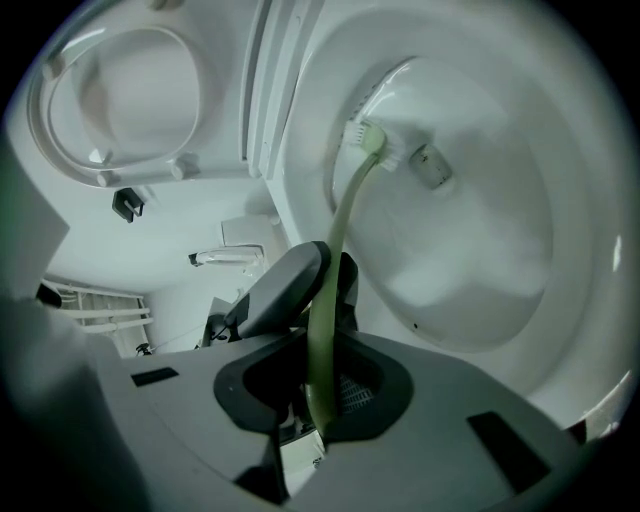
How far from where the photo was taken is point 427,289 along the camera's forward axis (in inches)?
8.93

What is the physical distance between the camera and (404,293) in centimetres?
24.2

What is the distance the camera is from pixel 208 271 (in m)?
2.34

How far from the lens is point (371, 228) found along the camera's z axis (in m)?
0.28

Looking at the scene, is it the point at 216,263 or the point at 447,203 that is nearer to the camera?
the point at 447,203

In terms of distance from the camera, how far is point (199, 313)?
87.33 inches

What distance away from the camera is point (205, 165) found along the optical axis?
248mm

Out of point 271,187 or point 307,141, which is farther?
point 271,187

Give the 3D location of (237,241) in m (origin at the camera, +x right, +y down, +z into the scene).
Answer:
(-0.521, -0.098, 0.876)

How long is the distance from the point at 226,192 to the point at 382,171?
0.95m

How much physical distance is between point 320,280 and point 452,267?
0.24 meters

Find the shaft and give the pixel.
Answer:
[340, 231]

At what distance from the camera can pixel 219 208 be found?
0.95 meters

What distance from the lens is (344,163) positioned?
27.6cm

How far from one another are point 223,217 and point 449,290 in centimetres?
137.1

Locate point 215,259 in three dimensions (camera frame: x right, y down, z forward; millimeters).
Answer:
(-707, 16, 899)

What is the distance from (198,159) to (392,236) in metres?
0.42

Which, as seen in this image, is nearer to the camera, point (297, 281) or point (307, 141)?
point (297, 281)
